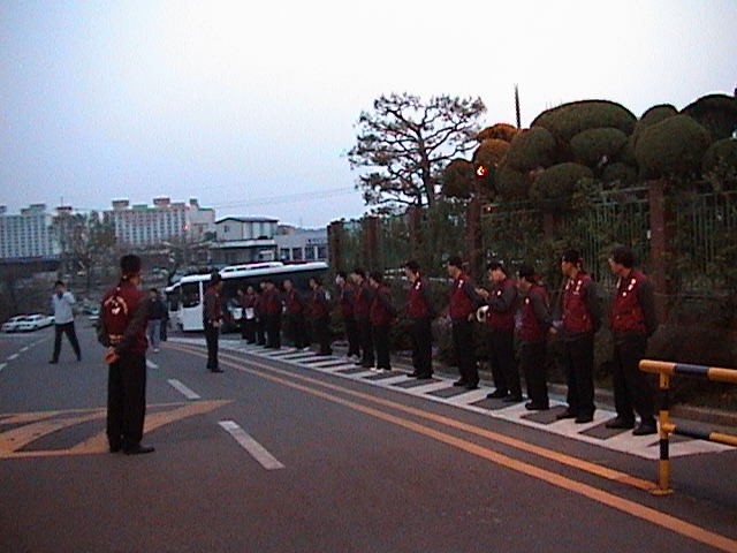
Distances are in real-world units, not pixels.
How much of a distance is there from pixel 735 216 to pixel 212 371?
33.0 ft

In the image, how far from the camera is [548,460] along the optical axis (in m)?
9.30

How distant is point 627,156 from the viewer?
67.8 ft

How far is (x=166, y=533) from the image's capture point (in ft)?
23.0

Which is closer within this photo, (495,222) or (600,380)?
(600,380)

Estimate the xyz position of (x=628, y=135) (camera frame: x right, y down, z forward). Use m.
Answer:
(5.40, -2.93, 21.59)

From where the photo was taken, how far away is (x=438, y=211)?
2198 centimetres

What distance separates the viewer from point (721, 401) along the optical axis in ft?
37.3

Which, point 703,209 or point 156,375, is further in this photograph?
point 156,375

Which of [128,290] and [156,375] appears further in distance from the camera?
[156,375]

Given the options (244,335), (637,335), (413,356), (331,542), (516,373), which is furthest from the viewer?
(244,335)

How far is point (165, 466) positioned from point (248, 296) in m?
20.0

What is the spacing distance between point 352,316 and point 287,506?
1317cm

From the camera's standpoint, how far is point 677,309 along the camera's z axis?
13.7 metres

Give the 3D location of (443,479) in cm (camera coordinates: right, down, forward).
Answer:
(62, 167, 854)

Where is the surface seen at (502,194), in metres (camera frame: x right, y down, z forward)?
(2.91, -1.79, 22.55)

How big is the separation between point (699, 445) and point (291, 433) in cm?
419

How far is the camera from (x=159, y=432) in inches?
454

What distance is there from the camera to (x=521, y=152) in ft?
71.5

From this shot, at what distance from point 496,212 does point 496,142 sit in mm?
7915

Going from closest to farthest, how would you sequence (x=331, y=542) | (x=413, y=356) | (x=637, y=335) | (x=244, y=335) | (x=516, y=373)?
(x=331, y=542), (x=637, y=335), (x=516, y=373), (x=413, y=356), (x=244, y=335)

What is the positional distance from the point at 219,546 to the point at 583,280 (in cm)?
604

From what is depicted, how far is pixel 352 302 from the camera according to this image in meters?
20.4
